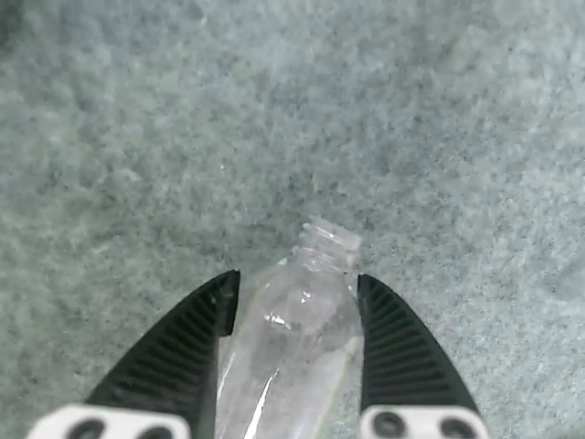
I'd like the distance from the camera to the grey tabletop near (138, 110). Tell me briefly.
Measured from the camera, the grey tabletop near (138, 110) is 11.9 centimeters away.
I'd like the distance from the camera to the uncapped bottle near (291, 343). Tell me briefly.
Measured from the camera, the uncapped bottle near (291, 343) is 14.1 centimeters away.
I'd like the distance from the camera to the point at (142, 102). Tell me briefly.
Measured from the camera, the point at (142, 102) is 11.9 centimeters away.
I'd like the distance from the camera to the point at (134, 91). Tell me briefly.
Measured from the camera, the point at (134, 91) is 11.8 centimeters away.
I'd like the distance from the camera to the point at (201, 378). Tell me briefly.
Measured from the camera, the point at (201, 378) is 8.8 centimeters away.
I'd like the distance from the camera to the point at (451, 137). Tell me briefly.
Measured from the camera, the point at (451, 137) is 14.9 centimeters away.
